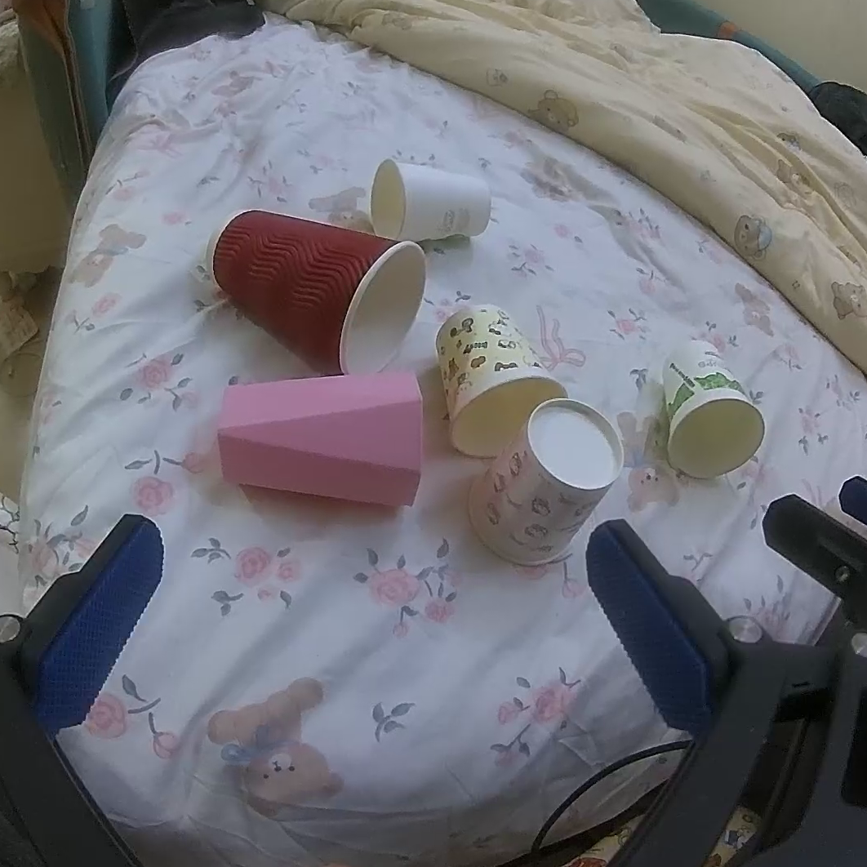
Query: What gripper opening do I need for the red cup at pixel [335, 294]?
Result: Roughly 7.7 cm
Query: What would a ruler say the red cup at pixel [335, 294] is, lengthwise?
Result: Roughly 13.5 cm
Query: What's the range from the camera to the green-print cup at pixel [717, 426]?
Result: Roughly 26.7 cm
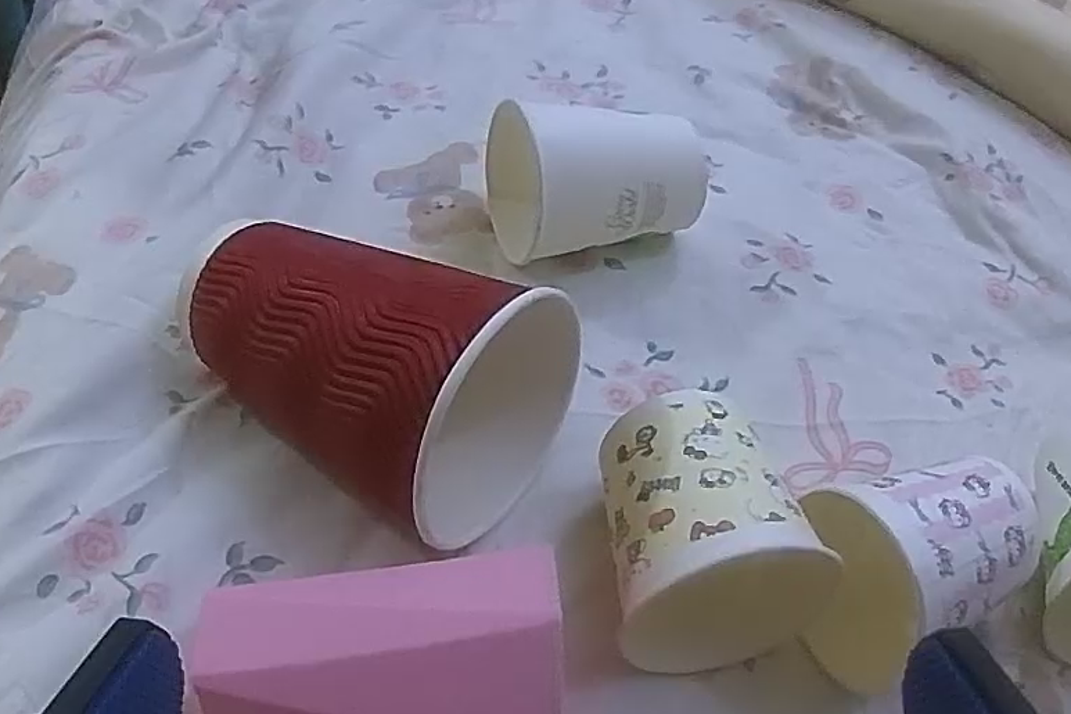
Query: What's the range from the camera to the white cup at pixel [577, 175]?
Result: Roughly 32.5 cm
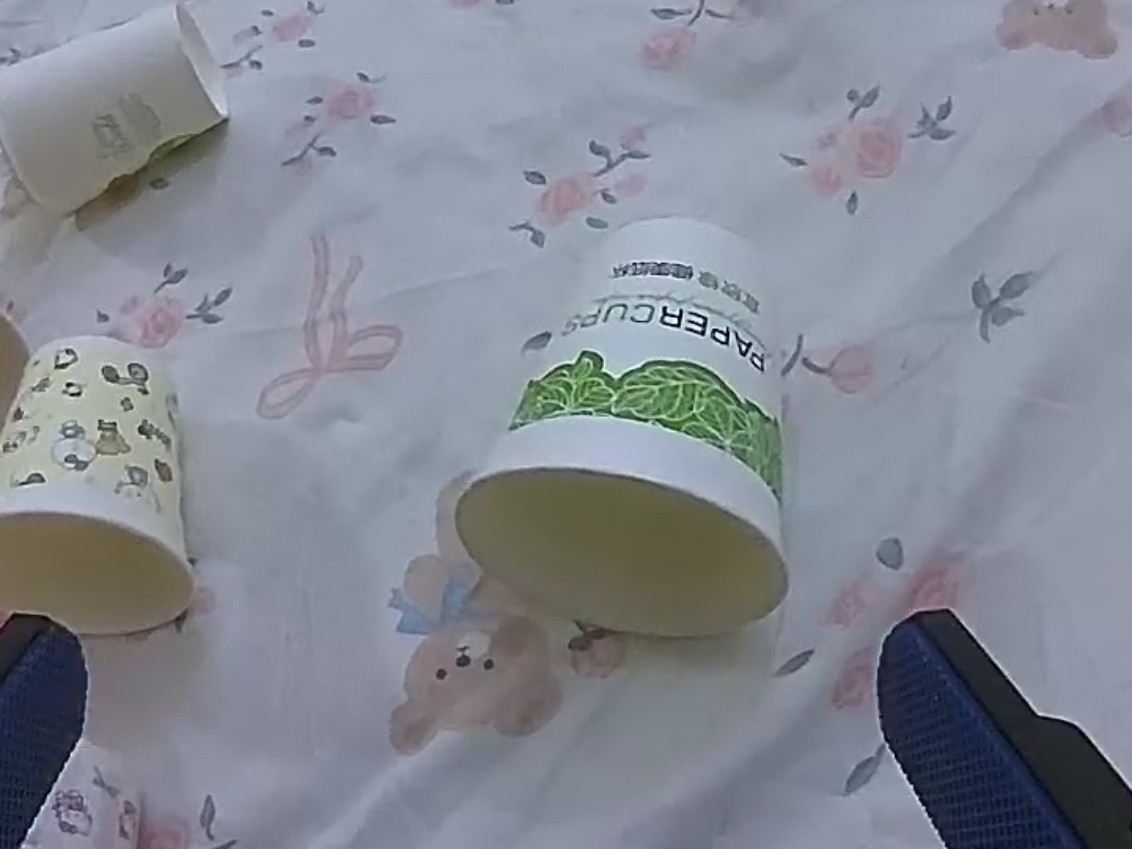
Query: What's the range from the camera to the green-and-white cup at pixel [628, 503]?
Result: Roughly 18.5 cm
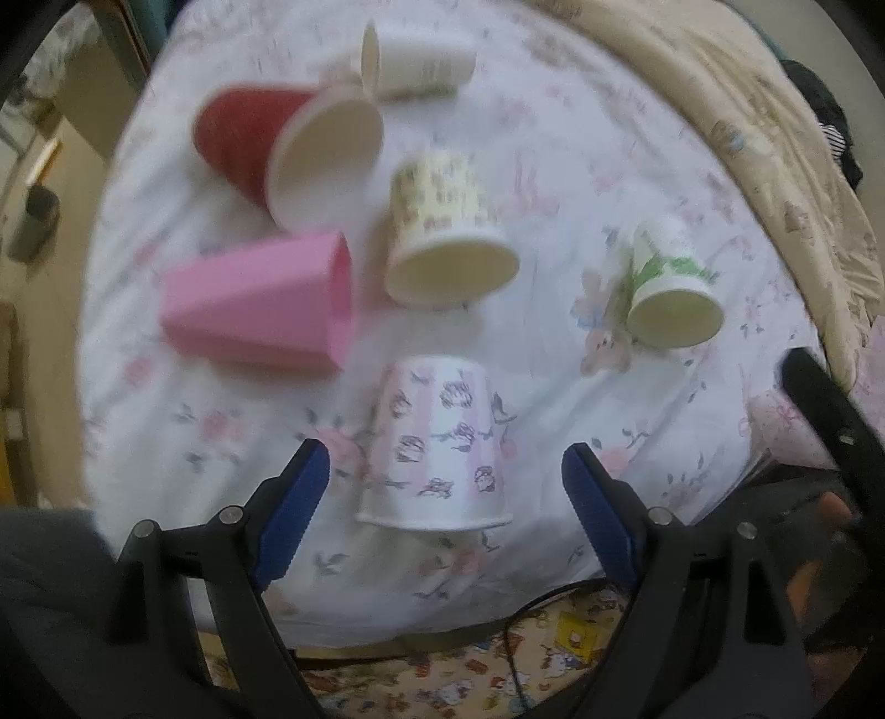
Query: What's the range from the camera to the white cup at pixel [674, 308]?
Result: Roughly 18.1 cm
